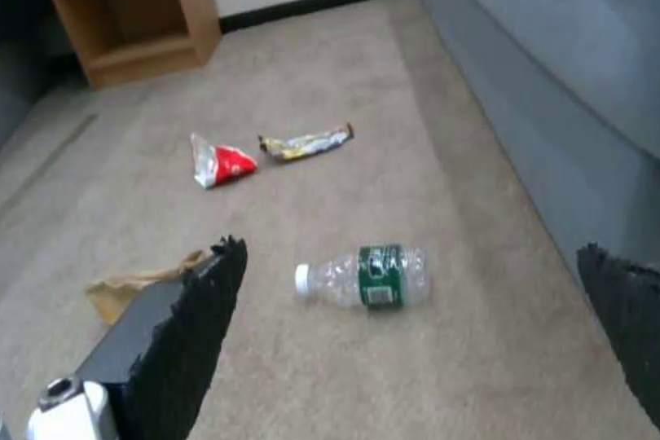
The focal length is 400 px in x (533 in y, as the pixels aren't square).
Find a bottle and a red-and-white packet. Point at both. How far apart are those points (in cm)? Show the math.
Bottle: at (383, 275), depth ≈ 49.8 cm
Red-and-white packet: at (222, 163), depth ≈ 79.7 cm
Difference across the image ≈ 35.5 cm
Depth difference = 79.7 − 49.8 = 29.9 cm
Distance = √(difference across the image² + depth difference²) = √(35.5² + 29.9²) = 46.4 cm
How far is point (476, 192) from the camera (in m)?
0.668
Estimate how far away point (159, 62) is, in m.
1.366
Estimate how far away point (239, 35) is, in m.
1.576
